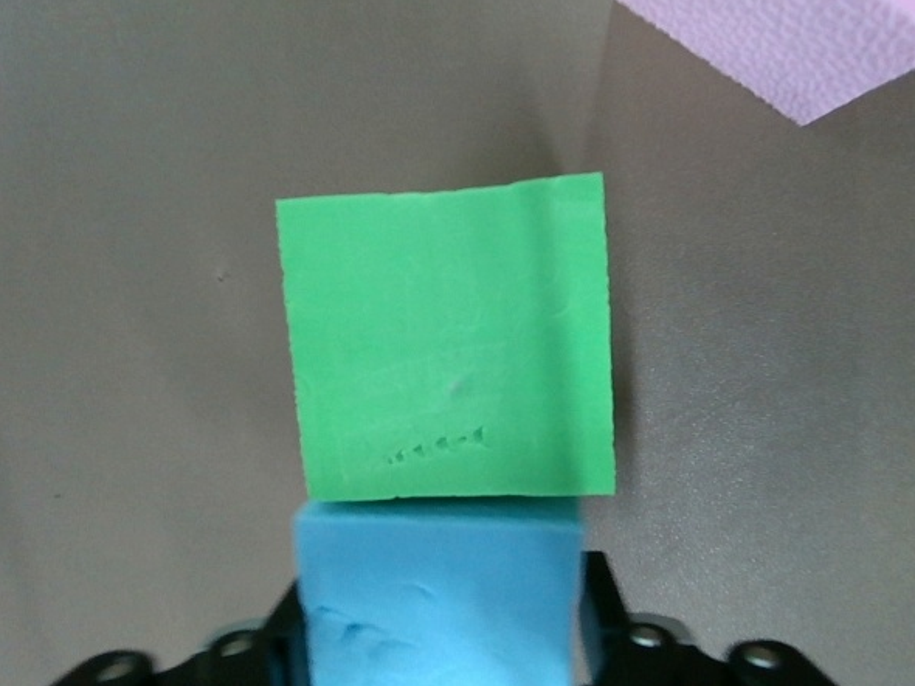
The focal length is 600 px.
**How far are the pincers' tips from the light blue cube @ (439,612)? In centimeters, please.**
4.6

